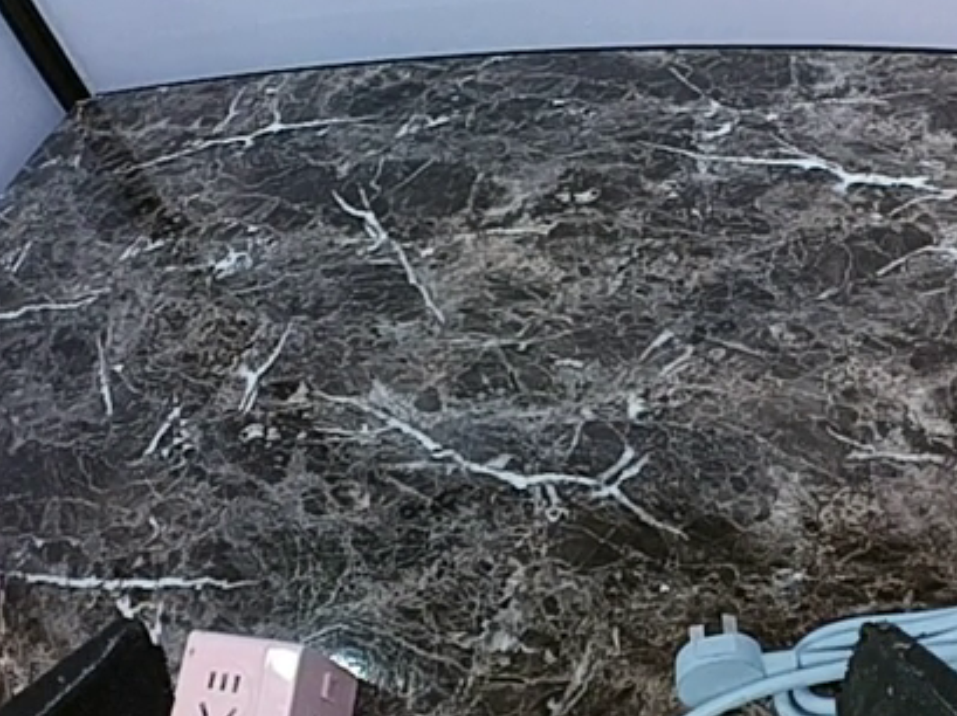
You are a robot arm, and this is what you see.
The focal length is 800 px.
TCP aim correction toward the small pink charger: 9.9 centimeters left; 19.3 centimeters down
estimated depth of the small pink charger: 28.2 centimeters
